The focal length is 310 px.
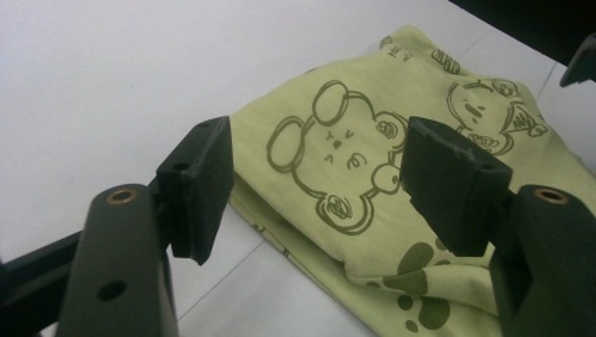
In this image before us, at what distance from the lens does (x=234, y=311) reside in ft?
0.465

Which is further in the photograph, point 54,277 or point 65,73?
point 65,73

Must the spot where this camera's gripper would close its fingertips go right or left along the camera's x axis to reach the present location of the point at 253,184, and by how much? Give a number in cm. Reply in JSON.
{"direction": "left", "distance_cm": 2.7}

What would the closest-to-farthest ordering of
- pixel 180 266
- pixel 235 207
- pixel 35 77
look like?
pixel 180 266 < pixel 235 207 < pixel 35 77

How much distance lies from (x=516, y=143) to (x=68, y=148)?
275mm

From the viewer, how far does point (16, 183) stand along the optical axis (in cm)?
15.0

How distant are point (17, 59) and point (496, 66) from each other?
1.463ft

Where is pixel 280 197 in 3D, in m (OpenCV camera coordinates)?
(-0.009, 0.015, 0.158)

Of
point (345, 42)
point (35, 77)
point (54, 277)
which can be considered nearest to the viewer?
point (54, 277)

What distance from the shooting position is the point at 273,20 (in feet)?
0.977

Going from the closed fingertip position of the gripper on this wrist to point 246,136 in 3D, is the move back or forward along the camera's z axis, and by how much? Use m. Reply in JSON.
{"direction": "forward", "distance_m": 0.057}

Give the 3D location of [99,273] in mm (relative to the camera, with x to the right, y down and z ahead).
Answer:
(-36, 19, 55)

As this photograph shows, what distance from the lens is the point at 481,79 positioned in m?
0.249

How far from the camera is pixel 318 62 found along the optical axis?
27.6 cm

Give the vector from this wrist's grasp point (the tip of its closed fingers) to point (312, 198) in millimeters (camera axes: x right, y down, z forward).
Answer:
(3, 21, 54)

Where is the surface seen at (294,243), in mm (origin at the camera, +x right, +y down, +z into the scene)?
(-2, 40, 163)

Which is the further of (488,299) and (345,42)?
(345,42)

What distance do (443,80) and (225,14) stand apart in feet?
0.657

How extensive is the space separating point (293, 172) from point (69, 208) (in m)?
0.113

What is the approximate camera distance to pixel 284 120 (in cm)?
17.4

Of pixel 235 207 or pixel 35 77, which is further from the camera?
pixel 35 77

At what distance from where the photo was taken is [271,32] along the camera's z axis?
284mm

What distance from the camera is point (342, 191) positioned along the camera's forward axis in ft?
0.549

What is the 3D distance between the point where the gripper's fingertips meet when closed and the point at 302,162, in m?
0.061

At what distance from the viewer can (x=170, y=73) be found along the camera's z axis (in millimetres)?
221

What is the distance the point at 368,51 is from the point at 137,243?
0.300 meters

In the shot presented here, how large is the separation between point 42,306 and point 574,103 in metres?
0.477
